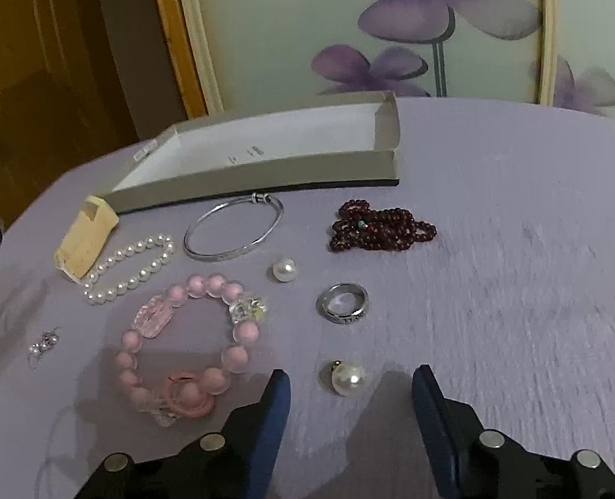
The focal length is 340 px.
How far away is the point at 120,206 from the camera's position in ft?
0.955

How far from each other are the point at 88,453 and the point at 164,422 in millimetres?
51

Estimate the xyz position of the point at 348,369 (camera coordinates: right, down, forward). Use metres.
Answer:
(0.015, 0.044, 0.119)

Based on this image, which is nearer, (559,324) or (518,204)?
(559,324)

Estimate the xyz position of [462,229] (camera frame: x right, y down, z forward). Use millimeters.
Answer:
(90, -14, 184)

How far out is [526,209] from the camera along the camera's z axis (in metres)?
0.189

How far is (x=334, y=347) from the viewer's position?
13.9cm

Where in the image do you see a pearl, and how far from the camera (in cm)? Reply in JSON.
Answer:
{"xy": [344, 378], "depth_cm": 11.7}

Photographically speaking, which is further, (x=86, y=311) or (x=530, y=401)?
(x=86, y=311)

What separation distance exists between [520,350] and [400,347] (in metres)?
0.053

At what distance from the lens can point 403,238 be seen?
0.592ft

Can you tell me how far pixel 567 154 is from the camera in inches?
9.78

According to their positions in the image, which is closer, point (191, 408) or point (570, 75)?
point (191, 408)

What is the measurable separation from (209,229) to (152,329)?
0.302 feet

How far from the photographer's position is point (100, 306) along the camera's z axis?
0.645 ft

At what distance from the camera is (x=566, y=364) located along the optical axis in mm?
104

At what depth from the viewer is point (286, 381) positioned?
0.380ft

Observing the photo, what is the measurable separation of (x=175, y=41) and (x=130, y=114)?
1.338 meters
